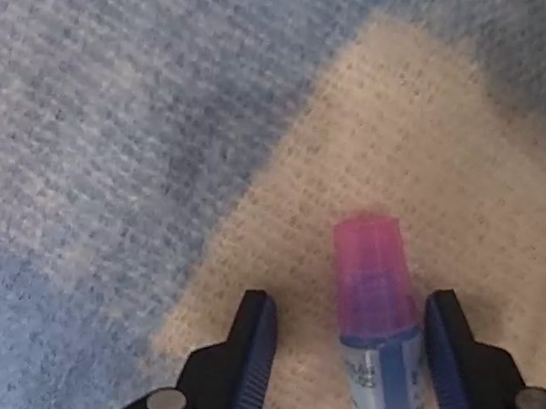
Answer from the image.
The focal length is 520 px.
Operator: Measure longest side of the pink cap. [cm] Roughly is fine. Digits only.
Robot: 3
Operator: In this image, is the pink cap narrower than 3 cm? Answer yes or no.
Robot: Yes
